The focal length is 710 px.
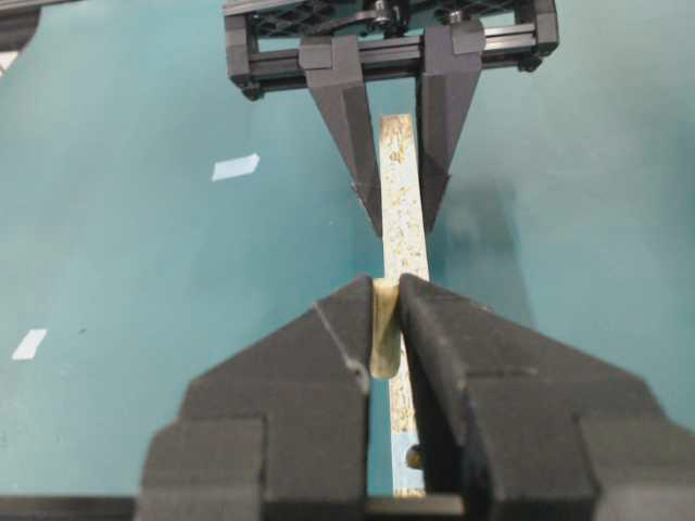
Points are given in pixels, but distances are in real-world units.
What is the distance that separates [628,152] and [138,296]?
0.262 m

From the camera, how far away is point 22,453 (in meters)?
0.281

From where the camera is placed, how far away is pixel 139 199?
16.59 inches

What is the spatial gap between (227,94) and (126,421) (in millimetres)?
296

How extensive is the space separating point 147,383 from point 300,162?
17.6 cm

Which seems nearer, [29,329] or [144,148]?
[29,329]

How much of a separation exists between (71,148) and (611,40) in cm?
37.7

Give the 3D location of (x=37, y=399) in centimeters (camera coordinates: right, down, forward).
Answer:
(-13.2, 5.6, 30.4)

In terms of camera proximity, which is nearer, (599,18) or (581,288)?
(581,288)

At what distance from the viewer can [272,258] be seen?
1.154 ft

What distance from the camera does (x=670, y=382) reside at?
10.00 inches

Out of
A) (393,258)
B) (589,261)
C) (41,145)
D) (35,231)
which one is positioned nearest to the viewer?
(393,258)

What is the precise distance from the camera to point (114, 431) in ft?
0.924

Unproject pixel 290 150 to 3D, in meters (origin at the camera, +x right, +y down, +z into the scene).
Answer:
(-0.032, -0.074, 0.436)

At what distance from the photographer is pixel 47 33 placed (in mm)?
698

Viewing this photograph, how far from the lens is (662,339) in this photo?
0.270 metres

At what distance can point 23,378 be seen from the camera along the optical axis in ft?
1.037

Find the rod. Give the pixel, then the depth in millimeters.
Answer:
(387, 326), 156 millimeters
